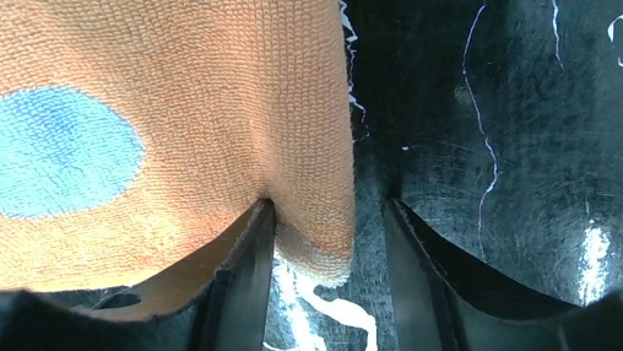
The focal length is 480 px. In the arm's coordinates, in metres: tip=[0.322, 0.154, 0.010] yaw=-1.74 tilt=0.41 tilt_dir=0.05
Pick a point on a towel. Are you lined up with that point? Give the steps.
Towel: pixel (141, 73)
Going straight down, the gripper lands at: (327, 211)
Gap right in the picture ≈ -0.047 m
Gap up in the picture ≈ 0.046 m
Picture right, in the arm's axes = (cos(yaw), sin(yaw)) = (cos(-1.74), sin(-1.74)) = (-0.168, -0.986)
Picture up, in the arm's axes = (-sin(yaw), cos(yaw)) = (0.986, -0.168)
Move = gap right × picture right + gap up × picture up = -0.047 × (-0.168, -0.986) + 0.046 × (0.986, -0.168) = (0.053, 0.039) m
Goal = tip + move = (0.322, 0.154) + (0.053, 0.039) = (0.375, 0.193) m
Length of the move = √(0.053² + 0.039²) = 0.066 m
Lined up (within 0.02 m)? 0.066 ≥ 0.02, so no
